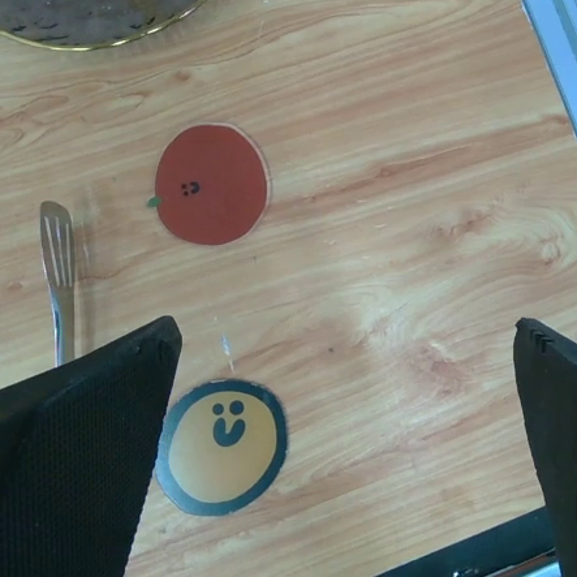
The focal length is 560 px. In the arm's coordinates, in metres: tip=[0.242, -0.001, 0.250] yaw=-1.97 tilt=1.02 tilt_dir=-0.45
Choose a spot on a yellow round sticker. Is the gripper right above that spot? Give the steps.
Yellow round sticker: at (223, 439)
Going straight down, the gripper lands at: (331, 342)
Error right in the image ≈ -0.072 m
Error up in the image ≈ -0.064 m
Image right, in the arm's axes = (cos(yaw), sin(yaw)) = (cos(-1.97), sin(-1.97)) = (-0.389, -0.921)
Image up, in the arm's axes = (-sin(yaw), cos(yaw)) = (0.921, -0.389)
Move = error right · image right + error up · image up = -0.072 · (-0.389, -0.921) + (-0.064) · (0.921, -0.389) = (-0.031, 0.091) m
Goal = tip + move = (0.242, -0.001) + (-0.031, 0.091) = (0.211, 0.090) m
Distance to move = √((-0.031)² + 0.091²) = 0.096 m
Lined up (within 0.02 m)? 0.096 ≥ 0.02, so no
